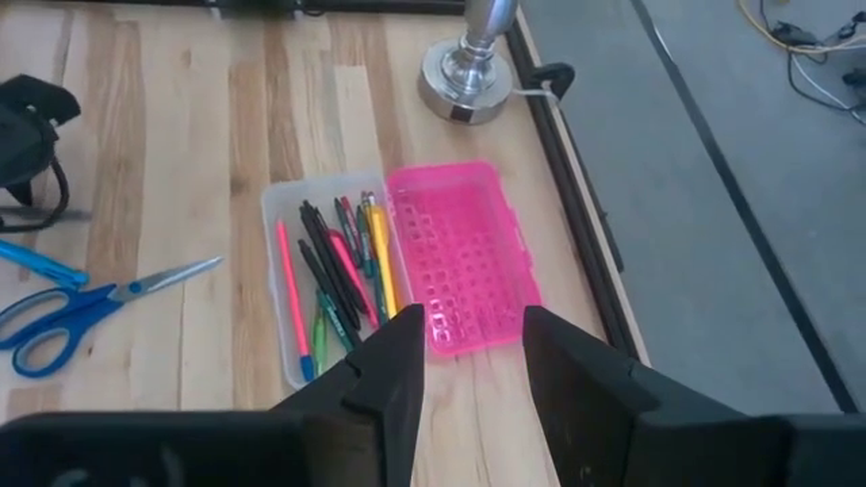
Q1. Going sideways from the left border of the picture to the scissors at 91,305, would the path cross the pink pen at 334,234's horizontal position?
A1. no

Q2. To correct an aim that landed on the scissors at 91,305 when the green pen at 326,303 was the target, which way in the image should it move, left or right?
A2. right

